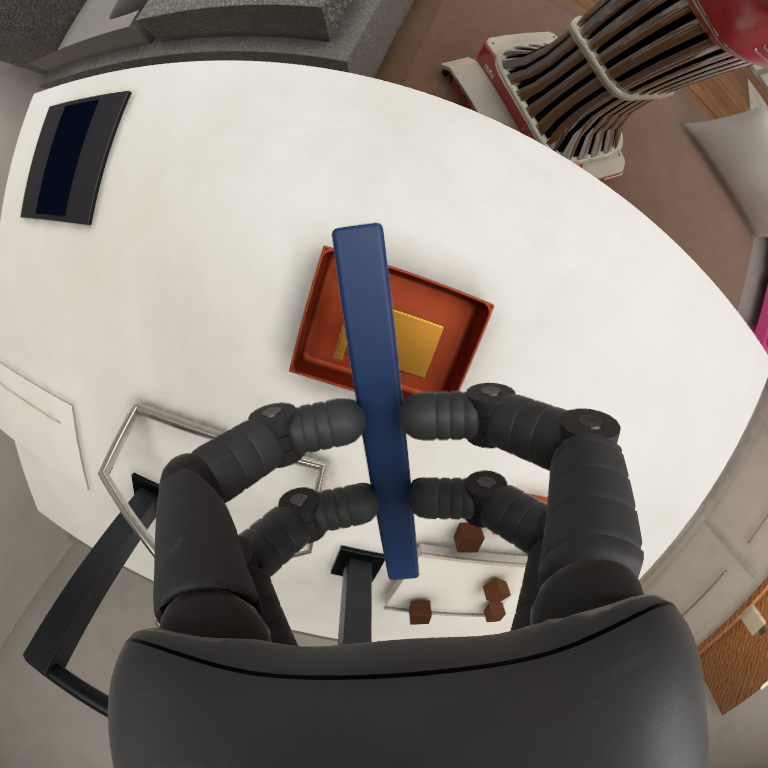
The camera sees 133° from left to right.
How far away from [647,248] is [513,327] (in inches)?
8.59

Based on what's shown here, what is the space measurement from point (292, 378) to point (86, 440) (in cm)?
39.3

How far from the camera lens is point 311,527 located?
11.2 centimetres

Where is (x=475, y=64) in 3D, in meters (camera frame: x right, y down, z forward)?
(0.281, -0.980, 0.649)

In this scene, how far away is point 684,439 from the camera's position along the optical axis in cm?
39.8

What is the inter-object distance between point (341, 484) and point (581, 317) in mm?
350

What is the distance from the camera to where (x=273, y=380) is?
346 mm

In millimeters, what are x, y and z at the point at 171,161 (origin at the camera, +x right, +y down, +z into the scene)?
(-231, -242, 250)

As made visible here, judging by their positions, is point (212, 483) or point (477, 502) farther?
point (477, 502)

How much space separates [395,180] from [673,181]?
4.905 feet

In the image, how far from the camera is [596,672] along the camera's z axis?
1.9 cm

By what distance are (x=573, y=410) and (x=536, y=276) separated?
279mm

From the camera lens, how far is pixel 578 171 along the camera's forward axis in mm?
264

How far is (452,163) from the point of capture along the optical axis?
0.268 meters

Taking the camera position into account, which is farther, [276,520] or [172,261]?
[172,261]

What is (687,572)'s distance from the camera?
4.809 feet

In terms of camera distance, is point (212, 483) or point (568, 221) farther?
point (568, 221)

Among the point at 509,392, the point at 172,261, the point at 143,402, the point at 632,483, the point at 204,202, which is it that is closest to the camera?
the point at 509,392

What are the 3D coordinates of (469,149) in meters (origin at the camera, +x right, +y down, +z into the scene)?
(0.084, -0.231, 0.262)

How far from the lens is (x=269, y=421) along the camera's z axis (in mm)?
95

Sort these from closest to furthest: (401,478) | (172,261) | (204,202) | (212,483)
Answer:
(212,483), (401,478), (204,202), (172,261)

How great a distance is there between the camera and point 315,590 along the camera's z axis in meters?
0.486

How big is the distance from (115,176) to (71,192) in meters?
0.083
